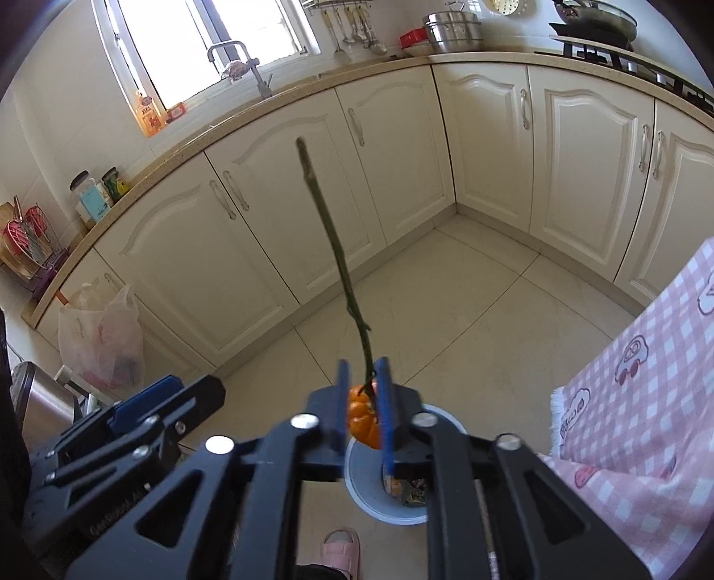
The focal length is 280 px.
Question: Camera distance of the orange stemmed pumpkin at x=364, y=417? [centimetres]
Answer: 11.7 centimeters.

Question: Camera distance of the spot at pixel x=498, y=195? [centimetres]
Answer: 97.6 centimeters.

Question: Camera distance of the spot at pixel x=140, y=212? [centimetres]
Answer: 55.3 centimeters.

Question: Camera distance of the spot at pixel x=358, y=345? [centimetres]
Answer: 96.9 centimeters.

Question: Camera distance of the spot at pixel x=520, y=396? [centimetres]
Answer: 66.9 centimeters.

Question: Camera distance of the spot at pixel x=196, y=183? [centimetres]
Answer: 61.3 centimeters.

Question: Estimate depth: the spot at pixel x=452, y=122. [centimetres]
Answer: 91.1 centimeters.

Question: For this image, determine the depth of the spot at pixel x=424, y=301. [centimetres]
Answer: 100.8 centimeters.

